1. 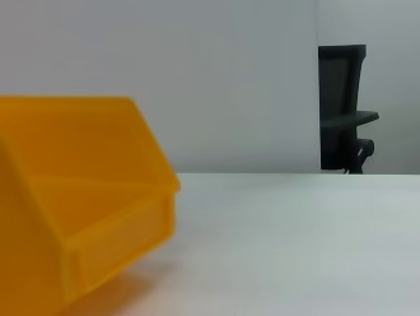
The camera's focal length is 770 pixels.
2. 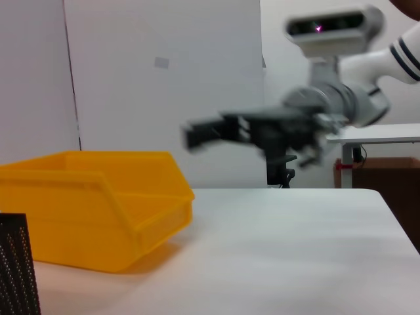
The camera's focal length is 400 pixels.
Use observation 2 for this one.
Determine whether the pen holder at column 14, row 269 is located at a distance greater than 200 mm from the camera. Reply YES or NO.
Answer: YES
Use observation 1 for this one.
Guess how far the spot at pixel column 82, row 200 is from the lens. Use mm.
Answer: 554 mm
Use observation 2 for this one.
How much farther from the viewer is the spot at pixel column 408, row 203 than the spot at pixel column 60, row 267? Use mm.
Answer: 1680 mm
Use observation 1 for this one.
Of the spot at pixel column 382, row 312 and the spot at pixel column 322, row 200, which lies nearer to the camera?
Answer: The spot at pixel column 382, row 312
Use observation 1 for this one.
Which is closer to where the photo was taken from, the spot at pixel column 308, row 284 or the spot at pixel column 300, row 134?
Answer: The spot at pixel column 308, row 284
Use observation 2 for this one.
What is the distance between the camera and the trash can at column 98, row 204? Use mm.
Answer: 430 mm
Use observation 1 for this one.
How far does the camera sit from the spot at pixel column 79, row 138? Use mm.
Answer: 548 mm
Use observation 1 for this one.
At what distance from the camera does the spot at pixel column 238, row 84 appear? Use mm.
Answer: 814 mm
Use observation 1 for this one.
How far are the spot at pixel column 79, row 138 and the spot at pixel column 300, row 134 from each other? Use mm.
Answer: 327 mm
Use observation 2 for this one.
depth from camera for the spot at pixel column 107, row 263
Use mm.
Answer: 450 mm
